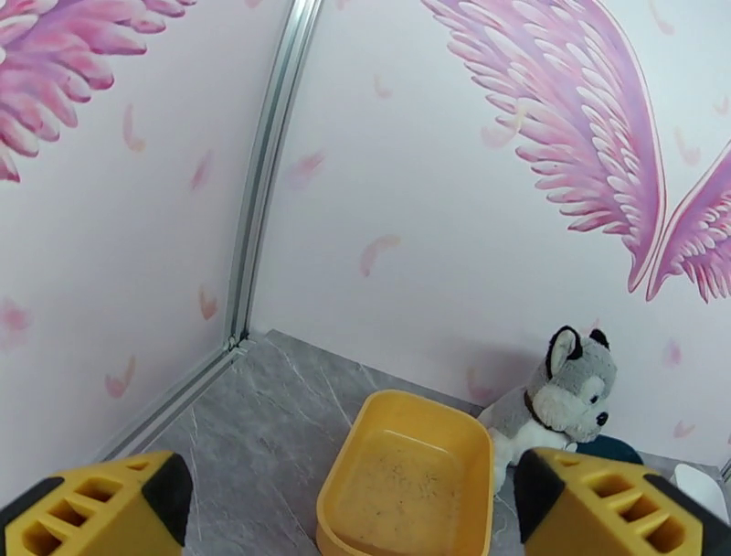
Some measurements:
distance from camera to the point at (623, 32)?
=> ~347 millimetres
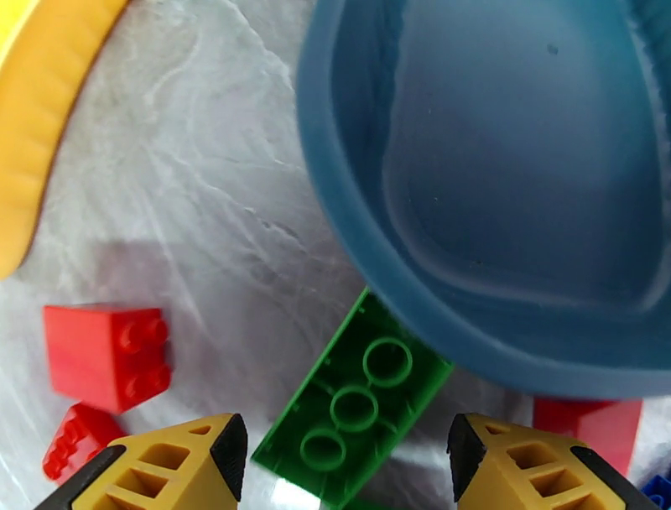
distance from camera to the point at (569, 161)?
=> ~107 millimetres
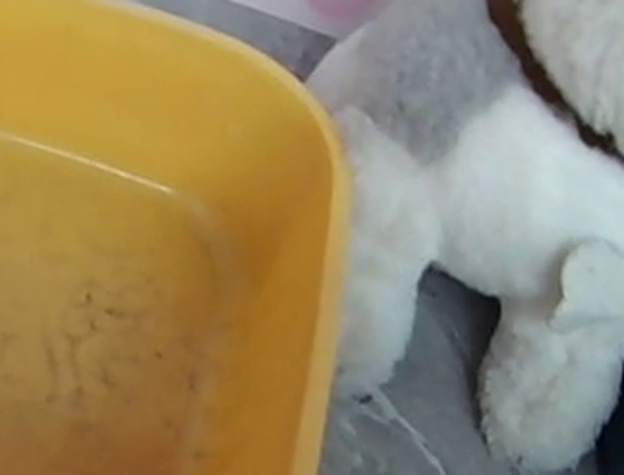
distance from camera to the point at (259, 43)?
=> ~367 millimetres
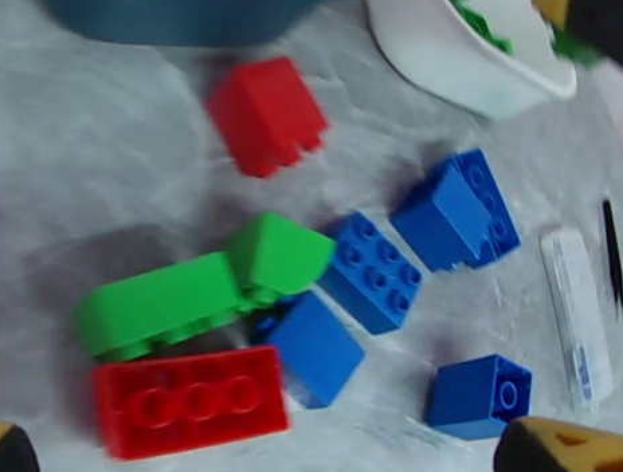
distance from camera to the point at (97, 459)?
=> ~172 millimetres
